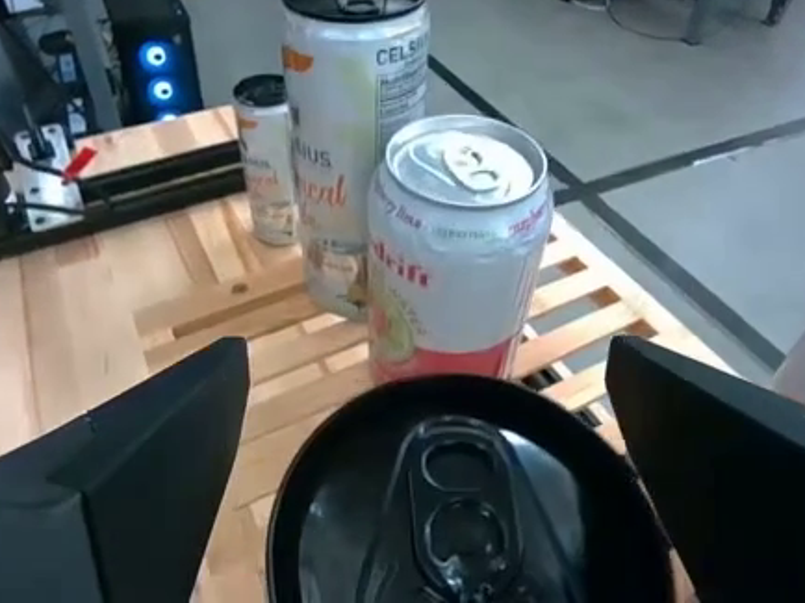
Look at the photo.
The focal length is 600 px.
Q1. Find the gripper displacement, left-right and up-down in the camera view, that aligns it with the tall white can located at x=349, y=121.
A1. 2.3 cm to the left, then 2.6 cm up

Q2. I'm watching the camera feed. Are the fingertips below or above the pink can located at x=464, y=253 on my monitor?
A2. Below

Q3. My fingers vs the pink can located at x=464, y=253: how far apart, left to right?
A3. 1.5 cm to the right

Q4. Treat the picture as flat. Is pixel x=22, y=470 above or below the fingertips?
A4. Below

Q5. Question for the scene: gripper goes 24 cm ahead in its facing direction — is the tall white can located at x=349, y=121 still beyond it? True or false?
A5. False

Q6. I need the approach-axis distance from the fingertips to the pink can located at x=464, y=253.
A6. ~8.5 cm

